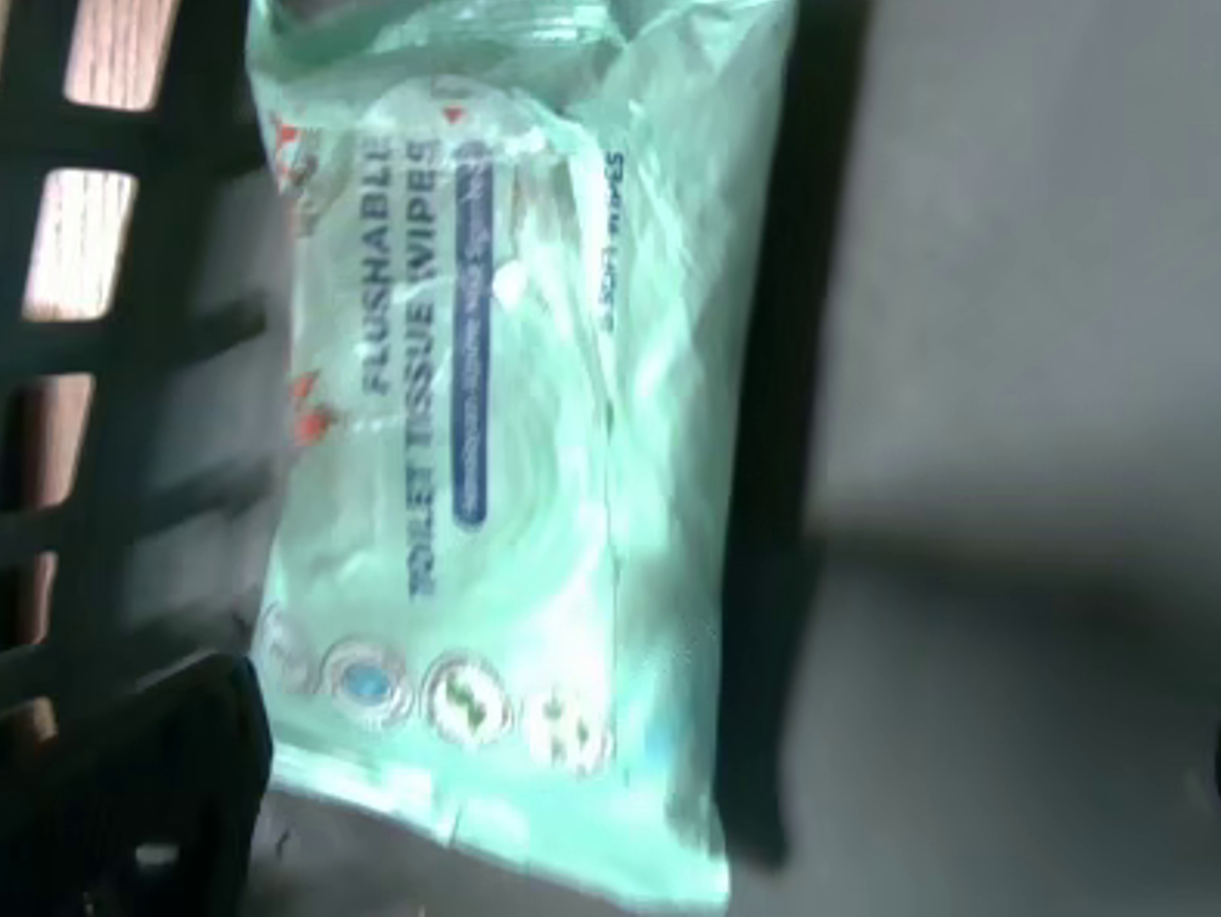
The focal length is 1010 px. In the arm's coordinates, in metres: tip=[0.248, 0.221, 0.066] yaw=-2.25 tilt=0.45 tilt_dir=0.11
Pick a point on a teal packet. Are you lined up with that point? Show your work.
Teal packet: pixel (519, 125)
Spot straight below the gripper: (834, 566)
Gap right in the picture ~ -0.033 m
Gap up in the picture ~ 0.057 m
Picture right, in the arm's axes = (cos(yaw), sin(yaw)) = (cos(-2.25), sin(-2.25)) = (-0.628, -0.778)
Picture up, in the arm's axes = (-sin(yaw), cos(yaw)) = (0.778, -0.628)
Move = gap right * picture right + gap up * picture up = -0.033 * (-0.628, -0.778) + 0.057 * (0.778, -0.628) = (0.065, -0.010) m
Goal = tip + move = (0.248, 0.221) + (0.065, -0.010) = (0.313, 0.211) m
Length of the move = sqrt(0.065**2 + (-0.010)**2) = 0.066 m
Lined up (within 0.02 m)? 0.066 >= 0.02, so no
